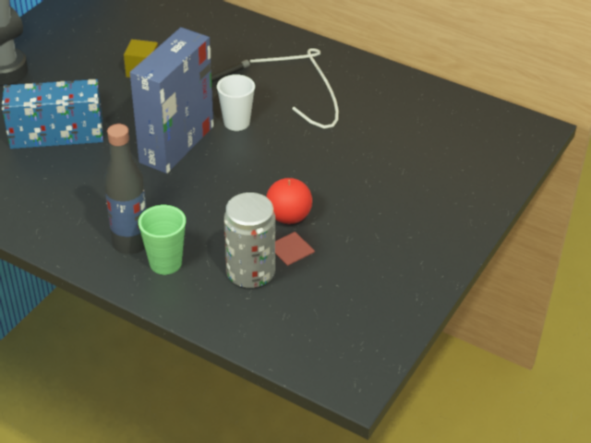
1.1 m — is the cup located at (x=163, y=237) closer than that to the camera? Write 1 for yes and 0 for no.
0
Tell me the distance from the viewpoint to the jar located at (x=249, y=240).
roughly 1.73 m
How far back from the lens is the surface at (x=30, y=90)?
roughly 2.01 m
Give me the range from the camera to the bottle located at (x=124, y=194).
roughly 1.77 m
